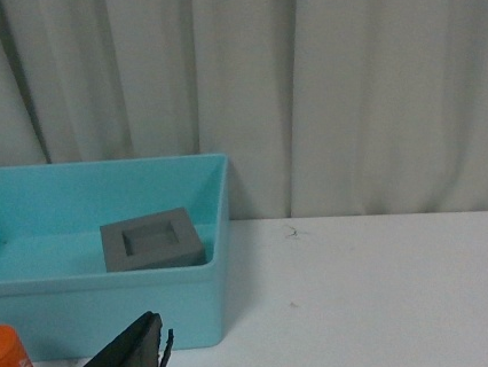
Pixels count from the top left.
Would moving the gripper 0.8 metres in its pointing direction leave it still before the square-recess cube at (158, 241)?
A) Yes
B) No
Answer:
B
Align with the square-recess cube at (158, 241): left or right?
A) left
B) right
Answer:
A
